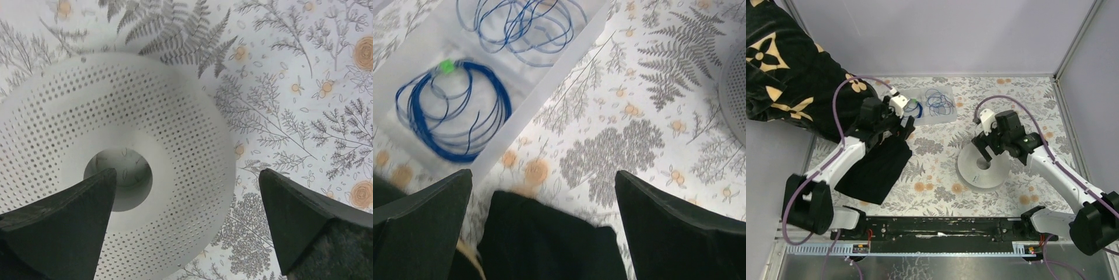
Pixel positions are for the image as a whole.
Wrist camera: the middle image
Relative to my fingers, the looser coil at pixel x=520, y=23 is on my left.
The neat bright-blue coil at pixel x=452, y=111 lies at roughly 13.1in from the camera.
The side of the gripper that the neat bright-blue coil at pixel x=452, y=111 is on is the left.
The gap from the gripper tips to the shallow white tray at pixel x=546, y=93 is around 7.1in.
